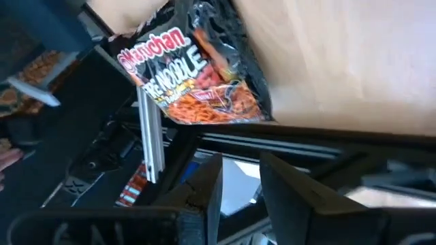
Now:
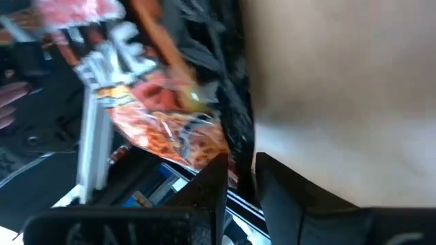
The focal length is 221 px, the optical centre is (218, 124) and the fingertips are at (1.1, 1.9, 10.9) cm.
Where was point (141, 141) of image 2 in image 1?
[194, 118]
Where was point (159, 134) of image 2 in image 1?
[208, 107]
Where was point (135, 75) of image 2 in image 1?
[198, 70]
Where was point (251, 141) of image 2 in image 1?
[265, 90]
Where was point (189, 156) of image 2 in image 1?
[233, 108]
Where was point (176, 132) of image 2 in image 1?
[222, 96]
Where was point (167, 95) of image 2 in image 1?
[215, 75]
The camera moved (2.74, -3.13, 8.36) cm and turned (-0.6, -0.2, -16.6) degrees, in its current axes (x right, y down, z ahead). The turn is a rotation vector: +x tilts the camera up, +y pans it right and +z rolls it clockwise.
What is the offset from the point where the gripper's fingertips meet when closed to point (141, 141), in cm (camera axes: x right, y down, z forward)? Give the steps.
Match in image 1: (194, 118)
Lens distortion: small
Corrected for the turn = (194, 118) rotated by (0.6, 0.2, 16.6) degrees = (198, 109)
Shift in x = 198 − 141 = 57 px
Pixels from centre = 198 − 218 = -20 px
Depth = (focal length × move right − pixels from centre × move ahead) / shift = (221 × 2.74 − (-20) × 8.36) / 57 = (605.54 − (-167.2)) / 57 = 772.74 / 57 = 13.6 cm
Right of the camera = (x − centre x) × depth / focal length = (141 − 218) × 13.6 / 221 = -4.7 cm
Down from the camera = (y − centre y) × depth / focal length = (141 − 124) × 13.6 / 221 = 1.0 cm
Offset = (right, down, depth) − fingertips = (-4.7, 1.0, 13.6) − (1.1, 1.9, 10.9) = (-5.8, -0.9, 2.7) cm
Between the fingers? no
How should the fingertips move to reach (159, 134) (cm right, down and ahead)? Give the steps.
Match in image 1: (208, 107)
Lens distortion: small
Corrected for the turn = (208, 107) rotated by (0.6, 0.2, 16.6) degrees = (214, 103)
Shift in x = 214 − 159 = 55 px
Pixels from centre = 214 − 218 = -4 px
Depth = (focal length × move right − pixels from centre × move ahead) / shift = (221 × 2.74 − (-4) × 8.36) / 55 = (605.54 − (-33.44)) / 55 = 638.98 / 55 = 11.6 cm
Right of the camera = (x − centre x) × depth / focal length = (159 − 218) × 11.6 / 221 = -3.1 cm
Down from the camera = (y − centre y) × depth / focal length = (134 − 124) × 11.6 / 221 = 0.5 cm
Offset = (right, down, depth) − fingertips = (-3.1, 0.5, 11.6) − (1.1, 1.9, 10.9) = (-4.2, -1.4, 0.7) cm
Between the fingers? maybe
